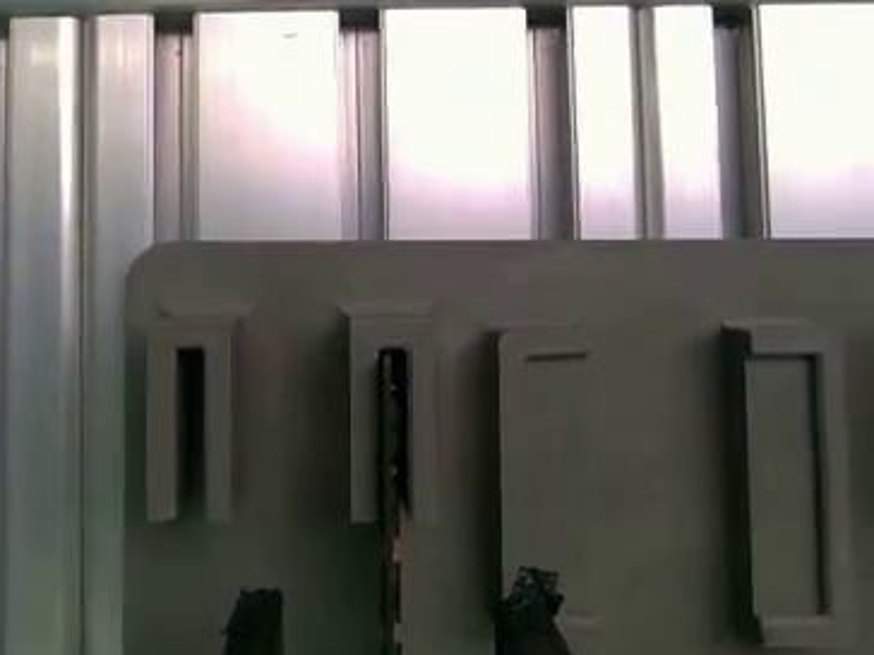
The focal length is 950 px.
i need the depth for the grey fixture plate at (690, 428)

About 7 inches

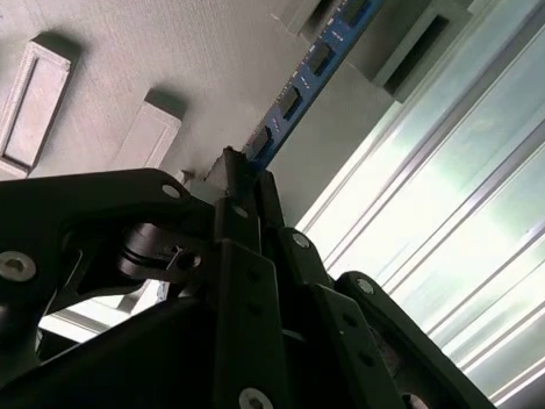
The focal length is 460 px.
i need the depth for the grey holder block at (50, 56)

About 7 inches

